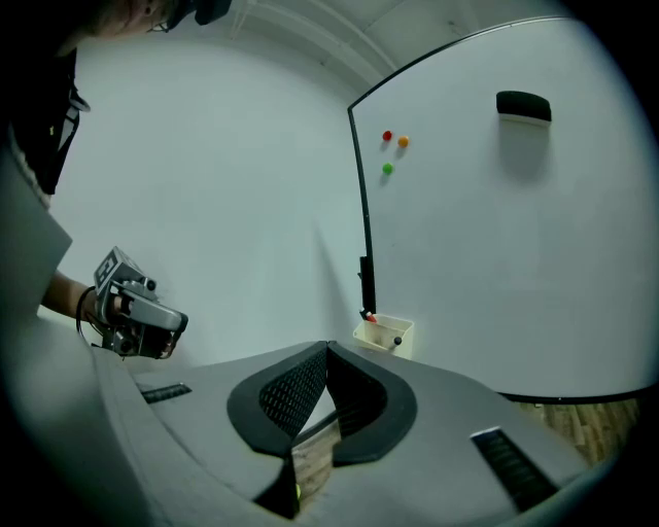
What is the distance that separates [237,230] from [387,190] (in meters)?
0.595

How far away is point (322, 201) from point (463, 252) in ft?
2.665

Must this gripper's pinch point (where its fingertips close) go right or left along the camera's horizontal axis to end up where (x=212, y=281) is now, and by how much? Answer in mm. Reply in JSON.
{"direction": "left", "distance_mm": 453}

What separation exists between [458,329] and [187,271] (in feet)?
2.743

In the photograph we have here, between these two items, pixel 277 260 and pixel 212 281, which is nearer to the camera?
pixel 212 281

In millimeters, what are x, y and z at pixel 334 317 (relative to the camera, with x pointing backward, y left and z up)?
(-904, -30, -332)

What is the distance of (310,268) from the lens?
82.7 cm

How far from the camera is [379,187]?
1.270ft

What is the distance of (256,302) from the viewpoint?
2.093 feet

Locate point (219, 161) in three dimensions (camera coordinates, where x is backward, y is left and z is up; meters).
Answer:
(-0.549, 0.497, 0.461)

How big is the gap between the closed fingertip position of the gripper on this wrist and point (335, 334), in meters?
0.883

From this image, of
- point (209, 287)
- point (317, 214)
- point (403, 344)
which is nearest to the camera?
point (403, 344)

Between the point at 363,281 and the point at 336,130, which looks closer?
the point at 363,281

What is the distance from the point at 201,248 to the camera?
50.9 cm

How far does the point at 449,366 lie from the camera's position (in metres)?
0.253

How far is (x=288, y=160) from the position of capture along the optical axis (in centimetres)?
77.6

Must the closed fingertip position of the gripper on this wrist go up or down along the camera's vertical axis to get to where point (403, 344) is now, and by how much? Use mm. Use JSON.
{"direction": "down", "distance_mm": 118}

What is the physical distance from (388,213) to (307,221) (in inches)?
21.46

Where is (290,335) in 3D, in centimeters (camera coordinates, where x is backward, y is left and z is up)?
(-72.4, 19.1, -36.3)

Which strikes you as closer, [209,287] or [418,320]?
[418,320]

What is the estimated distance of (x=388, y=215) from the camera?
0.373m

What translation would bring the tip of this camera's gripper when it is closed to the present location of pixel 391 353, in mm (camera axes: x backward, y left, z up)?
(-157, -128, -123)

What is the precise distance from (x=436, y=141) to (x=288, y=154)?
78.6cm

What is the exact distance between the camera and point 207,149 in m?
0.507

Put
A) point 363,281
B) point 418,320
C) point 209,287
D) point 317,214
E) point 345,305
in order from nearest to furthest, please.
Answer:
point 418,320 < point 363,281 < point 209,287 < point 317,214 < point 345,305

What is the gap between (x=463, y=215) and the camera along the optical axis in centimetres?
23.9

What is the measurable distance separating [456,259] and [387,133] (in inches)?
14.49
